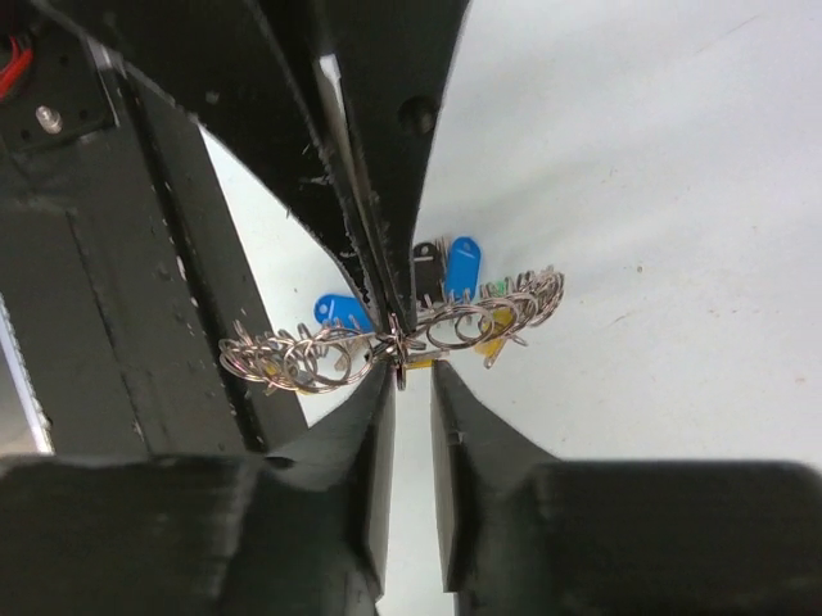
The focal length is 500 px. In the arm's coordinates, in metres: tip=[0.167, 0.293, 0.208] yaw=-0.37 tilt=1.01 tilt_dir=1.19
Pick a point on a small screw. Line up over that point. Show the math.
Small screw: at (46, 116)
Spot straight below the gripper: (411, 371)
Offset right in the image ≈ -0.249 m
Offset up in the image ≈ 0.174 m
Image right, in the arm's axes = (cos(yaw), sin(yaw)) = (cos(-0.37), sin(-0.37)) = (0.932, -0.362)
Image up, in the arm's axes = (-sin(yaw), cos(yaw)) = (0.362, 0.932)
Move = offset right × image right + offset up × image up = -0.249 × (0.932, -0.362) + 0.174 × (0.362, 0.932) = (-0.169, 0.252) m
Target = tip + move = (0.167, 0.293) + (-0.169, 0.252) = (-0.002, 0.545) m
Distance to move = √((-0.169)² + 0.252²) = 0.303 m
Lined up before moving (within 0.02 m)? 0.303 ≥ 0.02, so no
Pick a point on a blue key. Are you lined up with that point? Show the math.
Blue key: at (466, 256)
Spot straight below the gripper: (411, 371)
Offset right in the image ≈ 0.037 m
Offset up in the image ≈ 0.078 m
Image right, in the arm's axes = (cos(yaw), sin(yaw)) = (cos(-0.37), sin(-0.37)) = (0.932, -0.362)
Image up, in the arm's axes = (-sin(yaw), cos(yaw)) = (0.362, 0.932)
Move = offset right × image right + offset up × image up = 0.037 × (0.932, -0.362) + 0.078 × (0.362, 0.932) = (0.063, 0.059) m
Target = tip + move = (0.167, 0.293) + (0.063, 0.059) = (0.230, 0.352) m
Distance to move = √(0.063² + 0.059²) = 0.086 m
Lined up (within 0.02 m)? 0.086 ≥ 0.02, so no
